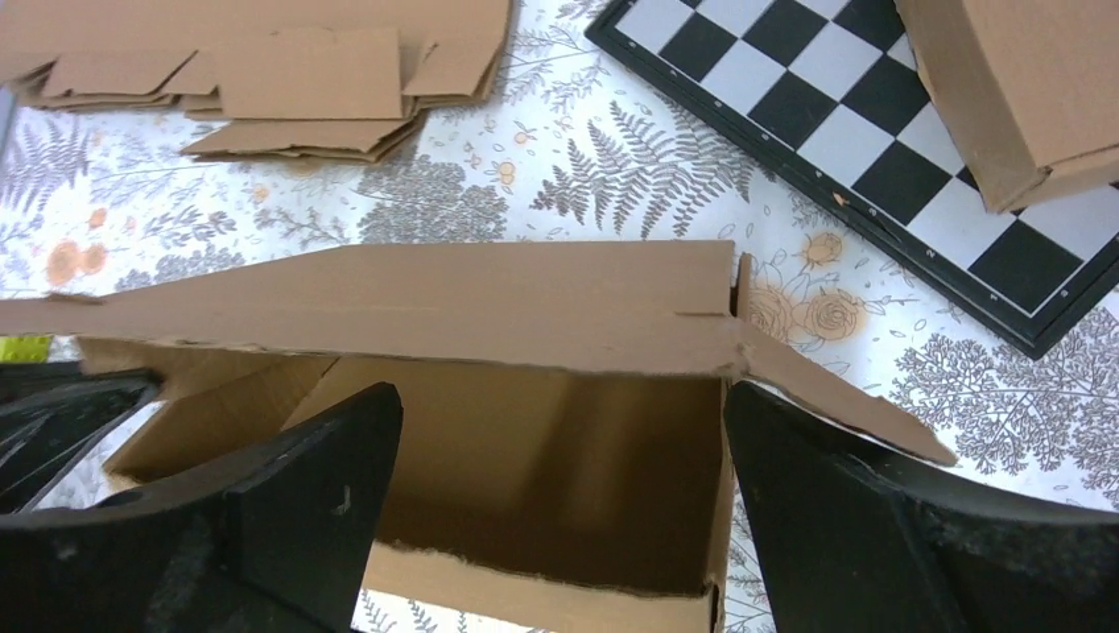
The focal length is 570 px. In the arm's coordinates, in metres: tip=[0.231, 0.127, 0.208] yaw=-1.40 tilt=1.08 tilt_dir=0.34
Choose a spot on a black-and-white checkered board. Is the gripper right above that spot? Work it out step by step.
Black-and-white checkered board: pixel (791, 71)
Where the gripper would land: (671, 409)
Gap right in the image ≈ 0.080 m
Gap up in the image ≈ 0.191 m
Image right, in the arm's axes = (cos(yaw), sin(yaw)) = (cos(-1.40), sin(-1.40)) = (0.170, -0.985)
Image up, in the arm's axes = (-sin(yaw), cos(yaw)) = (0.985, 0.170)
Move = gap right × image right + gap up × image up = 0.080 × (0.170, -0.985) + 0.191 × (0.985, 0.170) = (0.202, -0.046) m
New position = tip + move = (0.231, 0.127) + (0.202, -0.046) = (0.433, 0.081) m
Length of the move = √(0.202² + (-0.046)²) = 0.207 m
Lined up (within 0.02 m)? 0.207 ≥ 0.02, so no
